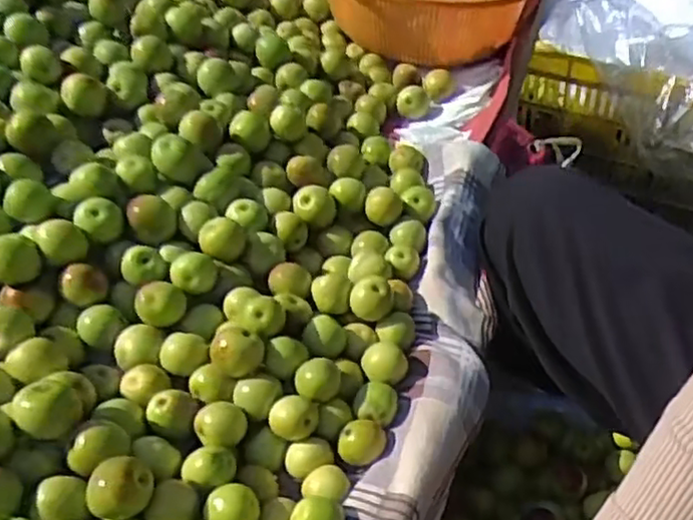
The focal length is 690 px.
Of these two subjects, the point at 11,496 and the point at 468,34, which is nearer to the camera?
the point at 11,496

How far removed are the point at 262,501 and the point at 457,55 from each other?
0.60 meters

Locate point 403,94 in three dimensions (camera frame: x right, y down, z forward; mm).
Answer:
(69, -178, 788)

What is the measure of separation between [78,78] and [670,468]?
0.60 m

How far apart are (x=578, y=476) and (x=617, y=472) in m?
0.04

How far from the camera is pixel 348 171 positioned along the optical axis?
68.7cm

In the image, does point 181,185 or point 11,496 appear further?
point 181,185

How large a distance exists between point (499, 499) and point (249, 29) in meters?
0.56

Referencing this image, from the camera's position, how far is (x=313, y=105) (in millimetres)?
733

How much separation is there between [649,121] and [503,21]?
0.34 metres

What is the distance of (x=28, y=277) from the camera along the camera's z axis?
0.56 meters

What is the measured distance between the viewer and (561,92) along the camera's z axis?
108.4 cm

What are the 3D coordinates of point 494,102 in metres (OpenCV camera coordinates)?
(0.165, -0.169, 0.761)

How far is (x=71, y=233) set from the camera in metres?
0.57

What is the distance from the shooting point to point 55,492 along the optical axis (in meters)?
0.44

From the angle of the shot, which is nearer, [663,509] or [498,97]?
[663,509]

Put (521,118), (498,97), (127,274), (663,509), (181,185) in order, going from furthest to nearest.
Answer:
1. (521,118)
2. (498,97)
3. (181,185)
4. (127,274)
5. (663,509)

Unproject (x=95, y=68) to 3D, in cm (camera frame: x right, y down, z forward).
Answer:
(-22.7, -17.6, 75.6)

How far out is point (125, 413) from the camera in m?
0.49

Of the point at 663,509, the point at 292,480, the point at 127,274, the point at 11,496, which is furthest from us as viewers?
the point at 127,274

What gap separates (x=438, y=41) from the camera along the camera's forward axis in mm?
835

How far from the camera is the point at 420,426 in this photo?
48.7 cm

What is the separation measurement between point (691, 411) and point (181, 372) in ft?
1.16
